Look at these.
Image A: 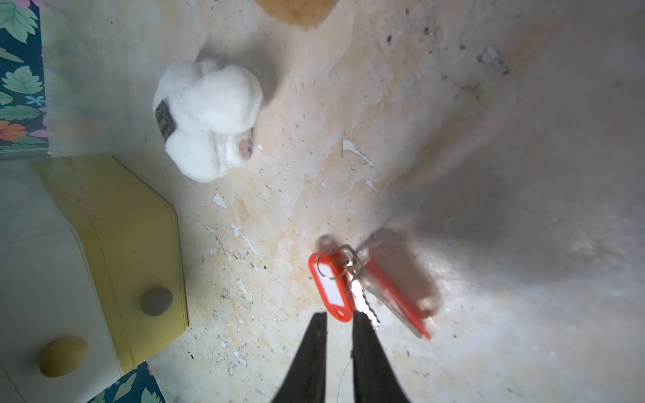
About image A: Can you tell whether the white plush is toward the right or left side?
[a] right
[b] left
[b]
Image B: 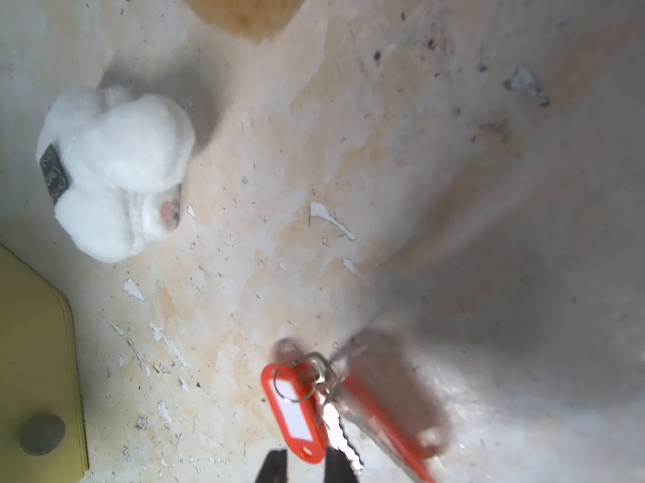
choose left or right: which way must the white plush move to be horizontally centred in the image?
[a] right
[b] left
[a]
